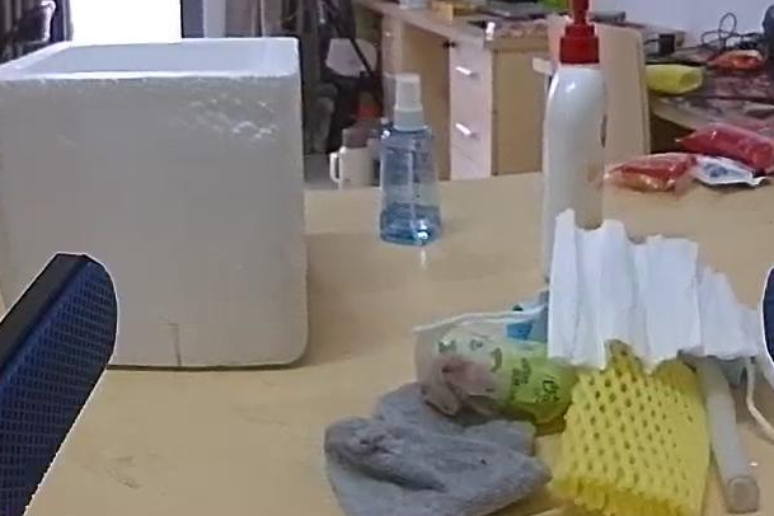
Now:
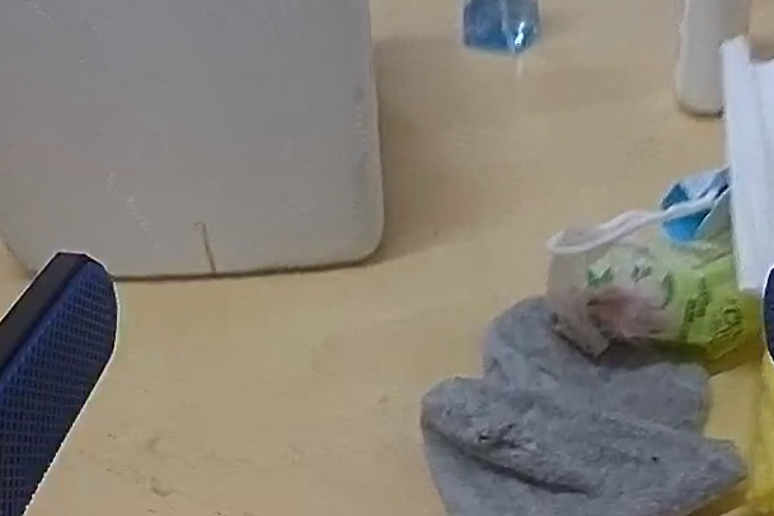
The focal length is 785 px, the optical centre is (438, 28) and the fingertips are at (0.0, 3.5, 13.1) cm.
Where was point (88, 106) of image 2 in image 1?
[102, 228]
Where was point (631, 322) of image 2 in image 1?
[472, 383]
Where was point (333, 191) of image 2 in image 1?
[269, 308]
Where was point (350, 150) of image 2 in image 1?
[283, 280]
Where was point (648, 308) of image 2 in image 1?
[482, 371]
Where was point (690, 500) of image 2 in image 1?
[509, 488]
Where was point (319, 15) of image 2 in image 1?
[267, 179]
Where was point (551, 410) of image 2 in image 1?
[415, 439]
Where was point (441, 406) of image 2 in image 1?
[336, 427]
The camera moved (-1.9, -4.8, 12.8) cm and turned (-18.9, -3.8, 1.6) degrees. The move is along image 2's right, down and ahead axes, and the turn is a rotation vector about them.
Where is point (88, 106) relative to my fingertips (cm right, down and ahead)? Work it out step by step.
Match in image 1: (102, 228)
Lens distortion: too large to triangulate
Estimated depth ≈ 25.8 cm
Right of the camera ≈ -12.4 cm
Down from the camera ≈ 2.7 cm
Offset = (right, down, depth) − fingertips = (-12.4, 2.7, 25.8) − (0.0, 3.5, 13.1) = (-12.4, -0.8, 12.7) cm
Is that point where the fingertips would close? no
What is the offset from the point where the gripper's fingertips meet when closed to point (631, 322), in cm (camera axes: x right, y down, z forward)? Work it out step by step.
Match in image 1: (472, 383)
Lens distortion: large, but it mostly cancels out here
With the camera's turn undone = (472, 383) rotated by (18.9, 3.8, -1.6) degrees = (525, 102)
Parallax in y = 102 − 322 = -220 px
Pixels from centre = 102 − 28 = 74 px
Depth = (focal length × move down − pixels from centre × move ahead) ÷ parallax = (785 × (-4.8) − 74 × 12.8) ÷ (-220) = (-3768 − 947.2) ÷ (-220) = -4715.2 ÷ (-220) = 21.4 cm
Right of the camera ≈ 5.7 cm
Down from the camera ≈ 8.6 cm
Offset = (right, down, depth) − fingertips = (5.7, 8.6, 21.4) − (0.0, 3.5, 13.1) = (5.7, 5.1, 8.3) cm
Is that point where the fingertips would close? no
